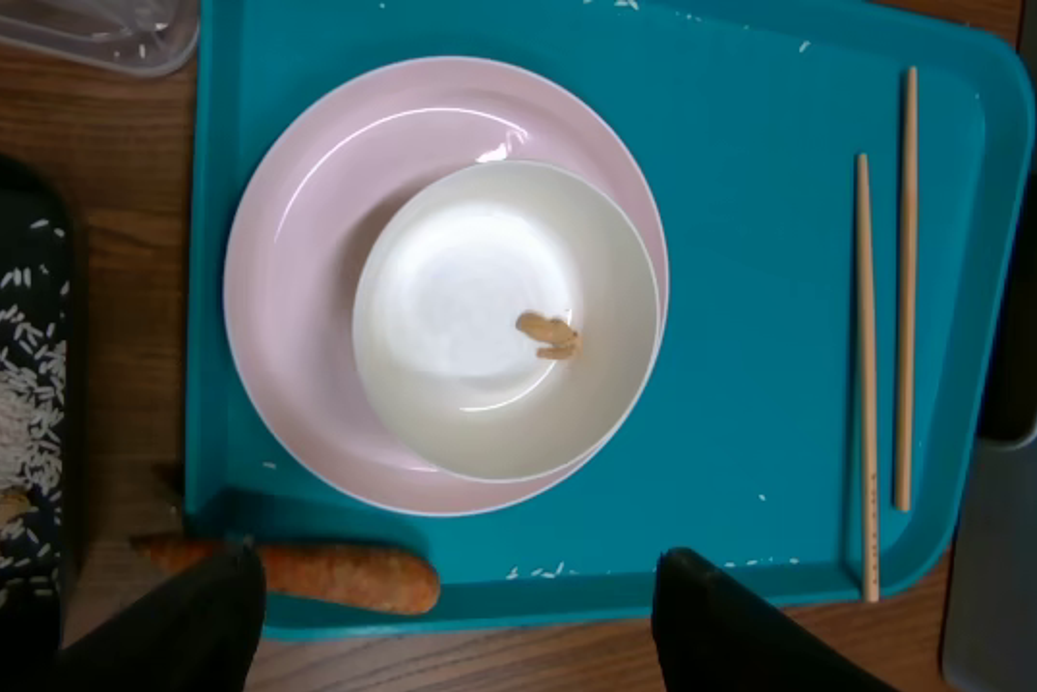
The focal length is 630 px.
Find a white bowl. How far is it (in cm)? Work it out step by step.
Location: (508, 242)
Edge pixels: (506, 161), (506, 480)
Span in pixels = 480 - 161 = 319 px
Real span ≈ 12.4 cm
Depth = focal length × real span / span in pixels = 630 × 12.4 / 319 = 24.5 cm
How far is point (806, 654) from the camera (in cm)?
6.2
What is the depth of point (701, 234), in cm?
30.4
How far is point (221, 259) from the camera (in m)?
0.242
